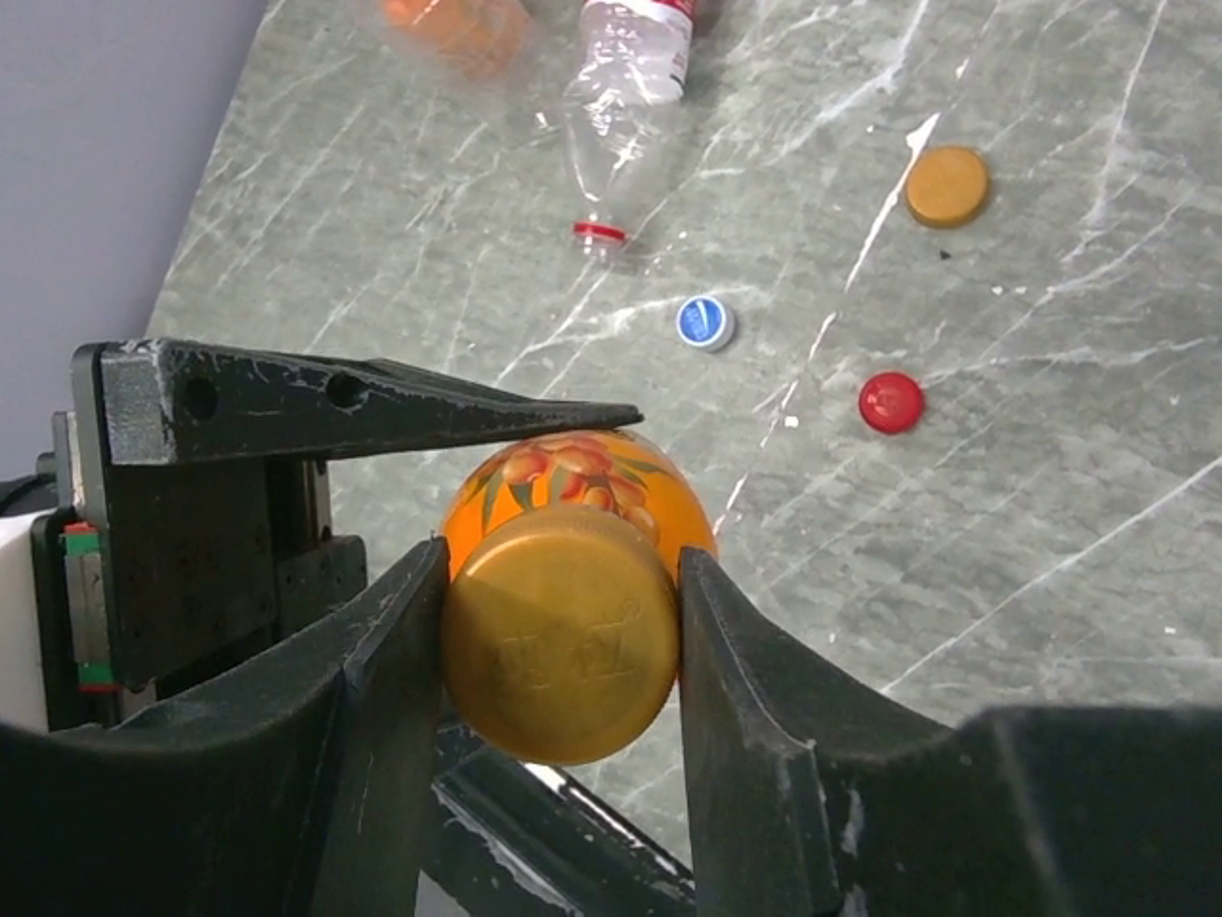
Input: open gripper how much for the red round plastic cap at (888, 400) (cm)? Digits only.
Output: 3.1
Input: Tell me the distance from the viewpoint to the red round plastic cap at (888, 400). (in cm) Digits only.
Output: 42.5
